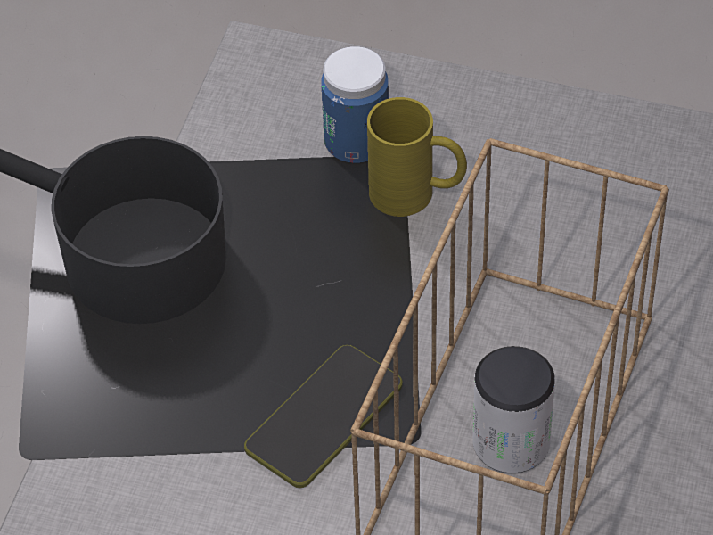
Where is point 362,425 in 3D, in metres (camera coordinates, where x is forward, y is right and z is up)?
(2.160, 0.006, -0.152)

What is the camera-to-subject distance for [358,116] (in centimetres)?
231.6

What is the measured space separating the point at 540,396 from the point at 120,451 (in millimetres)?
412

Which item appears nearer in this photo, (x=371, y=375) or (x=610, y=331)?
(x=610, y=331)

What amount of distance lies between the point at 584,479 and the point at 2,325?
1485 mm

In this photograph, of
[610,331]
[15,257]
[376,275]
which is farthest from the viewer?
[15,257]

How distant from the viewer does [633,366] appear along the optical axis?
219.9 centimetres

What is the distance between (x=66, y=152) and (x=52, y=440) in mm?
1496

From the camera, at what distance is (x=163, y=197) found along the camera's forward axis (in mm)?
2347

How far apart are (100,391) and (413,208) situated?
0.38 m

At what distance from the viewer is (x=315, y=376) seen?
219.6 cm

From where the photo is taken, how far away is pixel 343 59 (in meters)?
2.32

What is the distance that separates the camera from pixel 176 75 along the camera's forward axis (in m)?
3.71

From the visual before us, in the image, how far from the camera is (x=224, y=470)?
84.26 inches

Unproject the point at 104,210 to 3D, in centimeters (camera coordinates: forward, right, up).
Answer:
(234.0, -26.2, 5.9)

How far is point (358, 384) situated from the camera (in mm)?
2189

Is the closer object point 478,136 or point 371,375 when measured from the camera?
point 371,375
